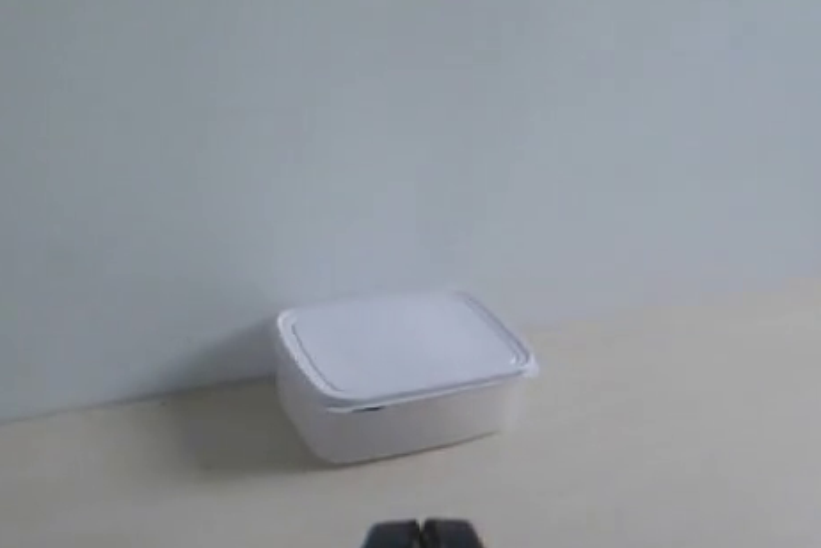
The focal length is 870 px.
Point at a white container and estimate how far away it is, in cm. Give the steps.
Position in the image: (398, 370)
Edge pixels: (280, 394), (528, 348)
Size in the image = √((528 - 280)² + (394 - 348)²) = 252 px
True size ≈ 19.6 cm
Distance = focal length × true size / size in the image = 870 × 19.6 / 252 = 67.7 cm
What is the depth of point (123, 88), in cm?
52.1
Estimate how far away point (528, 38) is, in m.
0.634
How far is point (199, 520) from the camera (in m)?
0.578
